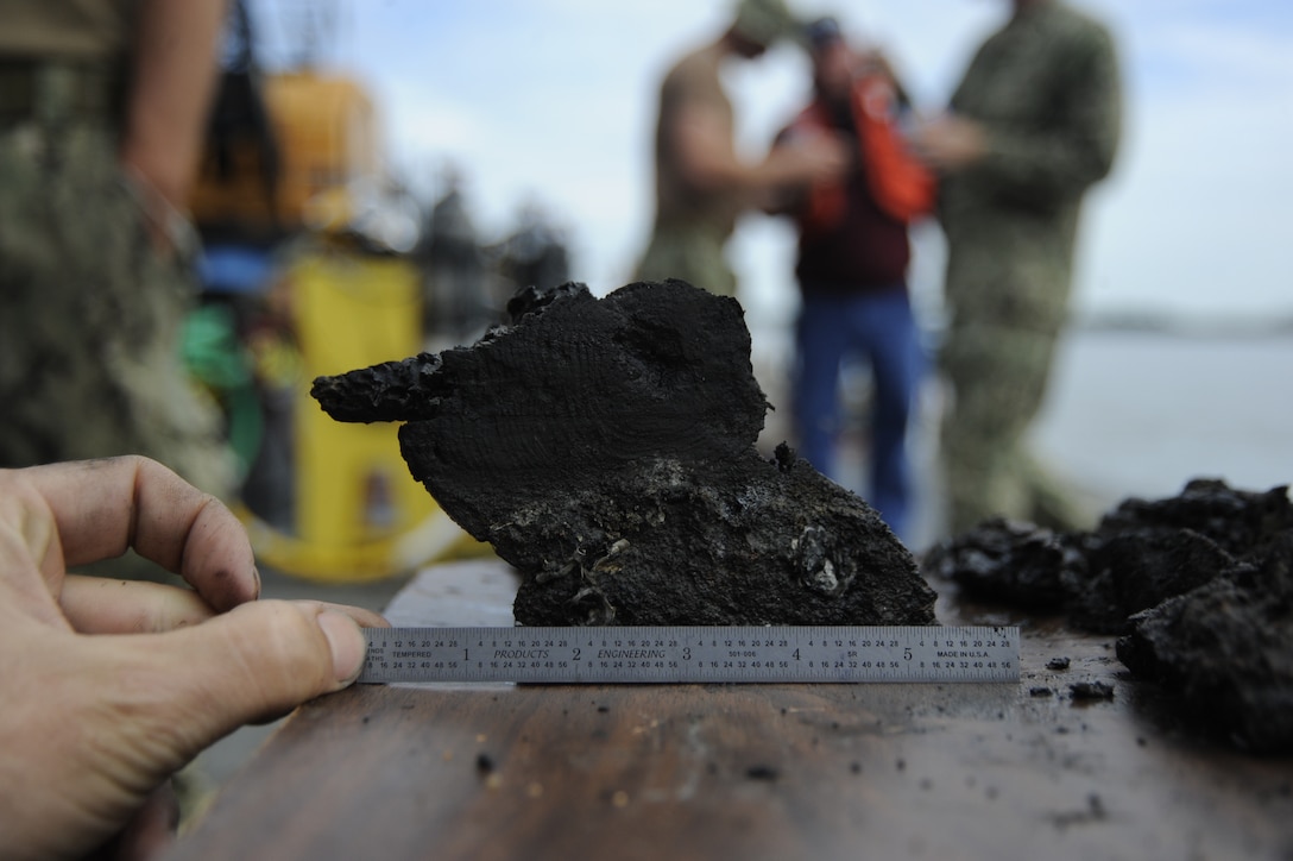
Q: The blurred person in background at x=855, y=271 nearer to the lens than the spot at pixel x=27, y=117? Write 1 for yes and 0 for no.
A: 0
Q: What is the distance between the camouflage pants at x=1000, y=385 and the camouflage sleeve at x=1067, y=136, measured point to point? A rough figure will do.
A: 78 centimetres
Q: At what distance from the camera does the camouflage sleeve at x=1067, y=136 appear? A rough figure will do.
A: 378 centimetres
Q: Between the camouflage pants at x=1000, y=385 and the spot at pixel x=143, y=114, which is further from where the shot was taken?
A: The camouflage pants at x=1000, y=385
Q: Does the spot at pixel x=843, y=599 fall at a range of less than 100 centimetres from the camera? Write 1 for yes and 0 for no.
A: 0
